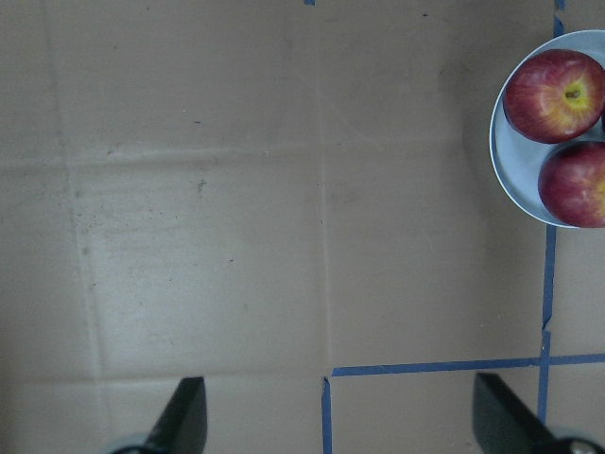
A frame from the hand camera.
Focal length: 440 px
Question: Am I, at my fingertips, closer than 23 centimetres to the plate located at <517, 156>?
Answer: no

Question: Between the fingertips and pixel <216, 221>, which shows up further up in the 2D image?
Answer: pixel <216, 221>

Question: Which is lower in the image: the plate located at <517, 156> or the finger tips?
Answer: the finger tips

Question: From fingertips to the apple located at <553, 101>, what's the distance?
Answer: approx. 31.8 centimetres

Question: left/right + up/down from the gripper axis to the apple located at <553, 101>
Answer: 18.9 centimetres right, 14.0 centimetres up

